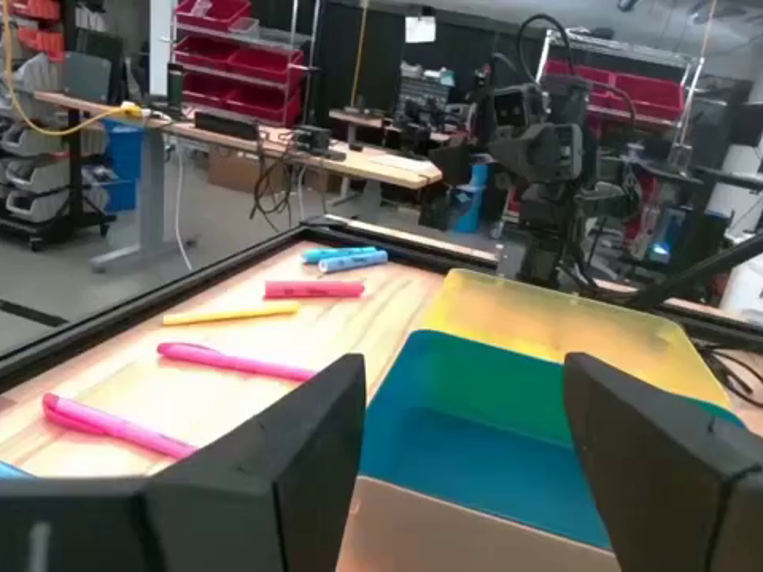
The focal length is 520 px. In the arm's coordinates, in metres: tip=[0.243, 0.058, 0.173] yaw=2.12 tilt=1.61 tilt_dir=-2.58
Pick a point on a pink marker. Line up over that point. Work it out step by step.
Pink marker: pixel (65, 412)
Spot straight below the gripper: below the image
Gap right in the image: about -0.217 m
Gap up in the image: about 0.195 m
Image right, in the arm's axes = (cos(yaw), sin(yaw)) = (cos(2.12), sin(2.12)) = (-0.522, 0.853)
Image up, in the arm's axes = (-sin(yaw), cos(yaw)) = (-0.853, -0.522)
Move = gap right * image right + gap up * image up = -0.217 * (-0.522, 0.853) + 0.195 * (-0.853, -0.522) = (-0.053, -0.287) m
Target = tip + move = (0.243, 0.058) + (-0.053, -0.287) = (0.190, -0.229) m
Distance to move = sqrt((-0.053)^2 + (-0.287)^2) = 0.292 m
Lined up before moving (within 0.02 m)? 0.292 >= 0.02, so no
